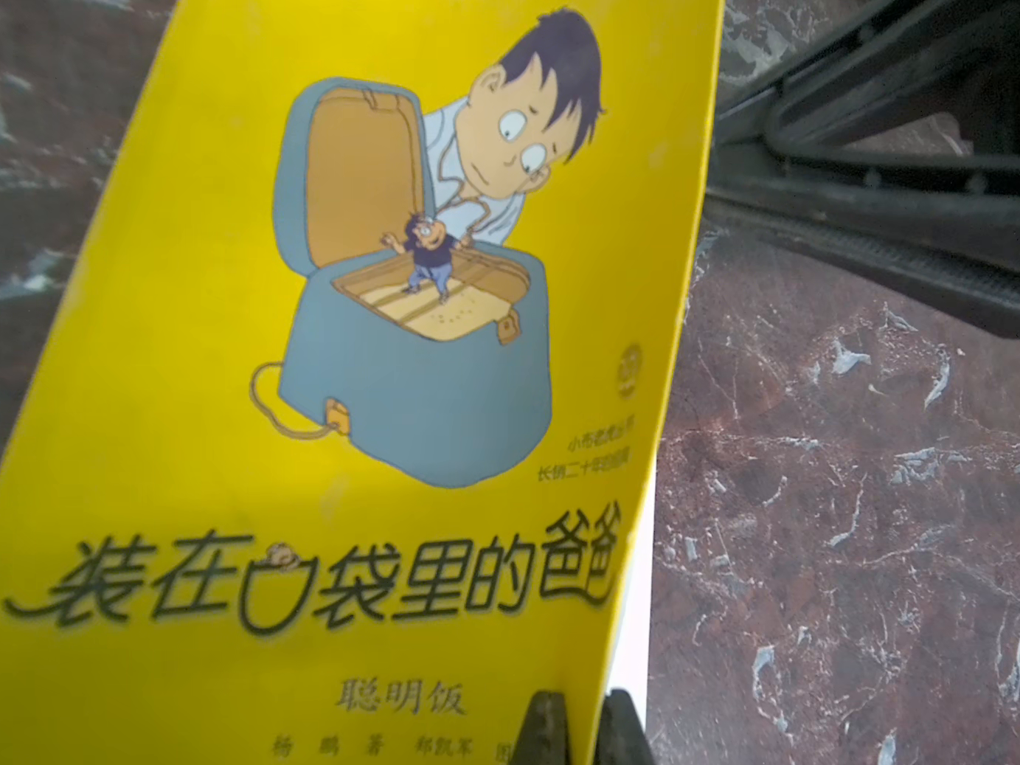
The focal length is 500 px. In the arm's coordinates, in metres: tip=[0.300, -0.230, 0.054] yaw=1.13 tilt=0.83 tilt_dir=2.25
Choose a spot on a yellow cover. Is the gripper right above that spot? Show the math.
Yellow cover: pixel (271, 604)
Where the gripper would land: (509, 671)
Error right in the picture ≈ -0.057 m
Error up in the picture ≈ 0.018 m
Picture right, in the arm's axes = (cos(yaw), sin(yaw)) = (cos(1.13), sin(1.13)) = (0.427, 0.904)
Picture up, in the arm's axes = (-sin(yaw), cos(yaw)) = (-0.904, 0.427)
Move = error right × picture right + error up × picture up = -0.057 × (0.427, 0.904) + 0.018 × (-0.904, 0.427) = (-0.041, -0.044) m
Goal = tip + move = (0.300, -0.230) + (-0.041, -0.044) = (0.259, -0.274) m
Length of the move = √((-0.041)² + (-0.044)²) = 0.060 m
Lined up (within 0.02 m)? 0.060 ≥ 0.02, so no
